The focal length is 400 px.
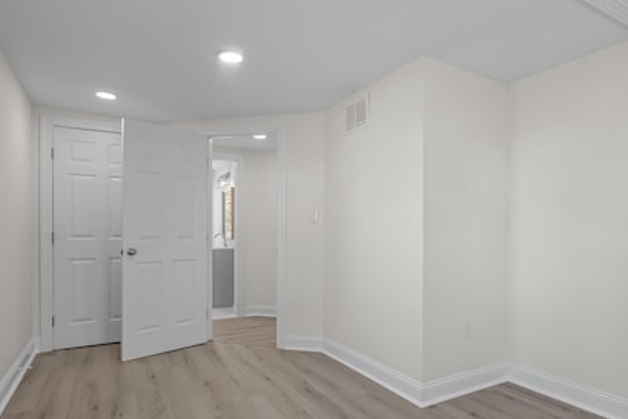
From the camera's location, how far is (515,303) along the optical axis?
2.83 meters

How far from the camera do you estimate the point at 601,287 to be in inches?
91.4

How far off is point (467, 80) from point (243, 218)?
3493 millimetres

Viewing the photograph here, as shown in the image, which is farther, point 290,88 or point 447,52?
point 290,88

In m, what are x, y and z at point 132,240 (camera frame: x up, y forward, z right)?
(-0.28, 3.56, -1.52)

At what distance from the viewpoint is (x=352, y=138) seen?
10.9 feet

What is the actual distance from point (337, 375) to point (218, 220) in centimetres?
427

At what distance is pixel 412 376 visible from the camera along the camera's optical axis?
254 cm

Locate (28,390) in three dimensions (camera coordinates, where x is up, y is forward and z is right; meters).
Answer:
(-1.24, 2.83, -1.92)

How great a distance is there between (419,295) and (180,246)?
233 cm

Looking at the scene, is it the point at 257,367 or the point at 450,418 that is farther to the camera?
the point at 257,367

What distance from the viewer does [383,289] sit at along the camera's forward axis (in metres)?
2.87

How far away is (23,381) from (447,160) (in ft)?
11.1

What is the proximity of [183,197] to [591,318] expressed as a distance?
3428 mm

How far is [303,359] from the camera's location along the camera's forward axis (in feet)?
11.2

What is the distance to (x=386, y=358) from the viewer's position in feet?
9.17

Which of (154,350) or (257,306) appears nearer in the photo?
(154,350)

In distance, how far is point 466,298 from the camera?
2.69 meters

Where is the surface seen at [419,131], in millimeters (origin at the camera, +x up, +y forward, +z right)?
(497, 2580, 696)

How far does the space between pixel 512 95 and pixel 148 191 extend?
310 cm

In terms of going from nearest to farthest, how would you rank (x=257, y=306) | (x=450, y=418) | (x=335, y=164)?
(x=450, y=418), (x=335, y=164), (x=257, y=306)

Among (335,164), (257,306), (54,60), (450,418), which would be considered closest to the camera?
(450,418)

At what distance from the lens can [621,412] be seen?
7.01 feet
